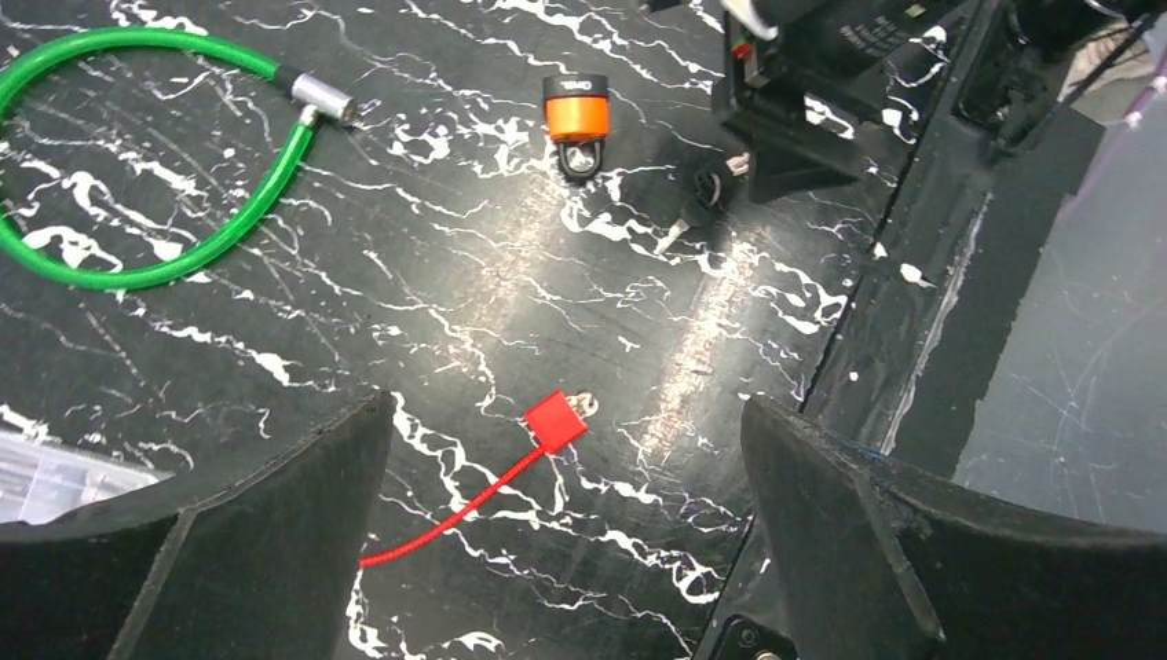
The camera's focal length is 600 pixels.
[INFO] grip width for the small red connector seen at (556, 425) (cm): 3
